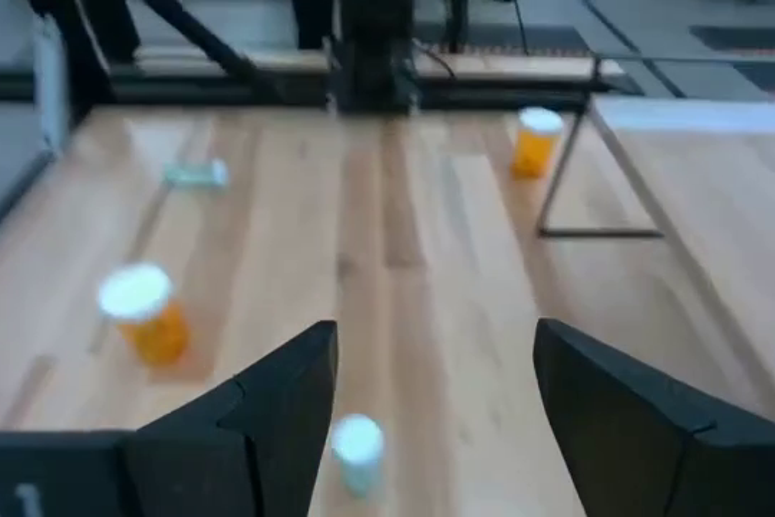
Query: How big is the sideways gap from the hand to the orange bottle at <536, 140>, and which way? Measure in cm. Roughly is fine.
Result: From here, 14 cm right.
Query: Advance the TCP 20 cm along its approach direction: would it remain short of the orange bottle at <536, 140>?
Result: yes
